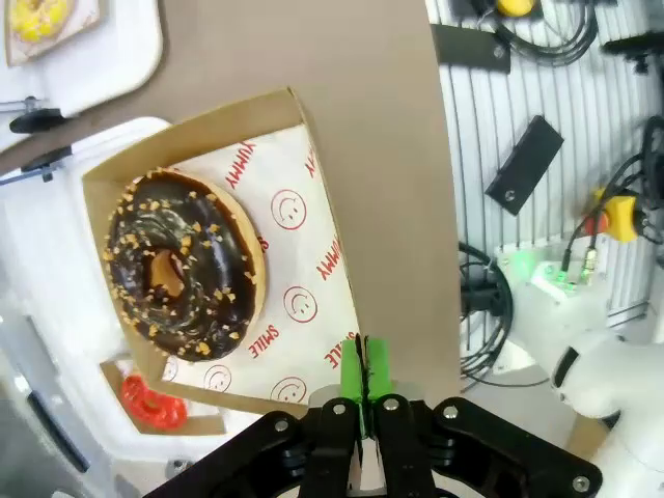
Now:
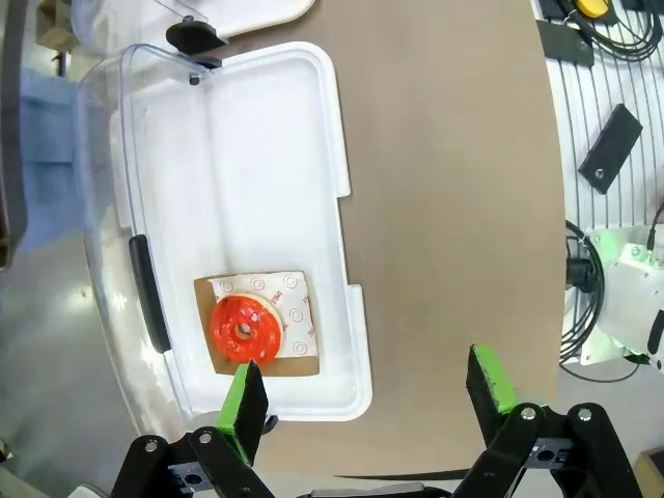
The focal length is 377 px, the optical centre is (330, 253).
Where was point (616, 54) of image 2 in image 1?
[539, 59]
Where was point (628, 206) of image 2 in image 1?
[543, 222]
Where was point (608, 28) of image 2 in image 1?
[531, 30]
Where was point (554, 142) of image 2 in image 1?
[448, 198]
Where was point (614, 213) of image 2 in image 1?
[527, 231]
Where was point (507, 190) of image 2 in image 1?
[393, 256]
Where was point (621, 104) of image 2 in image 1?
[540, 115]
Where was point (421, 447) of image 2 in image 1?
hidden
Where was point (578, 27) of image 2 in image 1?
[493, 31]
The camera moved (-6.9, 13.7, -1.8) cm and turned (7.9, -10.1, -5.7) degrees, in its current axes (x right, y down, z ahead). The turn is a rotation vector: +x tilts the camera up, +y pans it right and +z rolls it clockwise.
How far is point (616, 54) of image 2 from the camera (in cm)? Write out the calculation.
Same point in image 1: (539, 59)
Lens distortion: too large to triangulate
Estimated depth ~ 41.3 cm
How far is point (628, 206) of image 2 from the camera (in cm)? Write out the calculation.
Same point in image 1: (543, 222)
Lens distortion: too large to triangulate
Estimated depth ~ 48.2 cm
